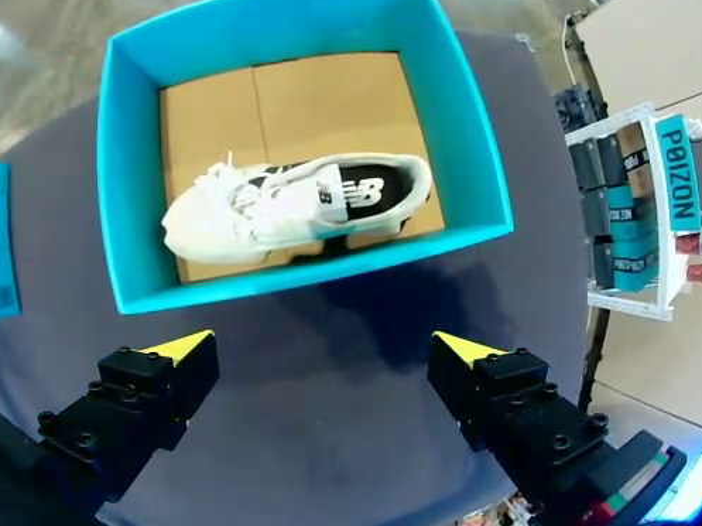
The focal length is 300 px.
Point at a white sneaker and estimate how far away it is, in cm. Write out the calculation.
Pixel: (298, 204)
Edge pixels: (295, 165), (298, 249)
Size in pixels = sqrt((298 - 295)^2 + (249 - 165)^2) = 84 px
True size: about 7.9 cm
Depth = focal length * true size / size in pixels = 300 * 7.9 / 84 = 28.2 cm
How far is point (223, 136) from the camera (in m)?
0.358
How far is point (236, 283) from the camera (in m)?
0.248
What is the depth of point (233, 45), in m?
0.310
